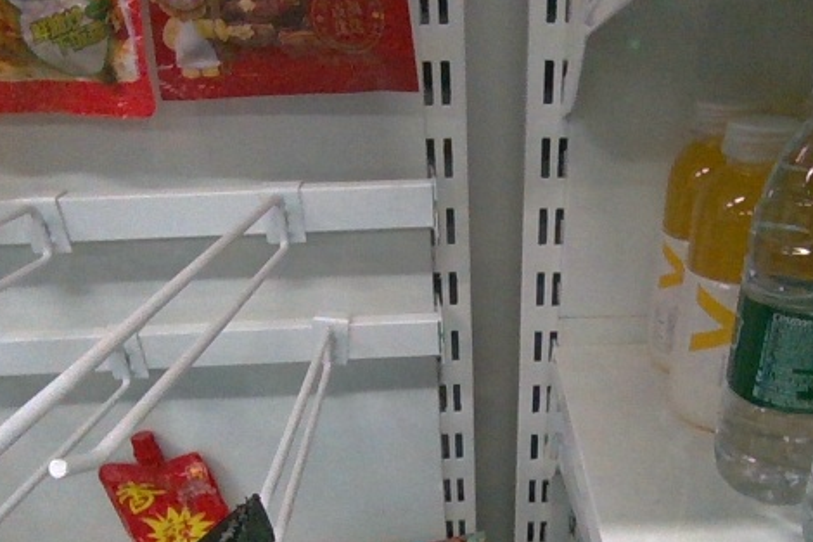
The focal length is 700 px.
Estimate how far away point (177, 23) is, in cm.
38.3
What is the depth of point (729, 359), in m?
0.376
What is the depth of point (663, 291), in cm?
48.1
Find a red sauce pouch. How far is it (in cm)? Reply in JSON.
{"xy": [168, 501], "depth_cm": 57.8}
